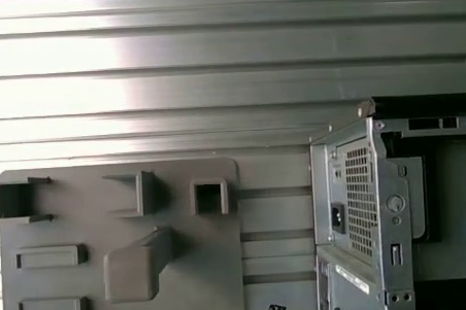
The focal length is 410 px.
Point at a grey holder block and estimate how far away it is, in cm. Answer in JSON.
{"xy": [132, 266], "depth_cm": 23.3}
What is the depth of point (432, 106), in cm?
21.6
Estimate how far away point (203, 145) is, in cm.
38.0
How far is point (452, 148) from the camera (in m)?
0.227
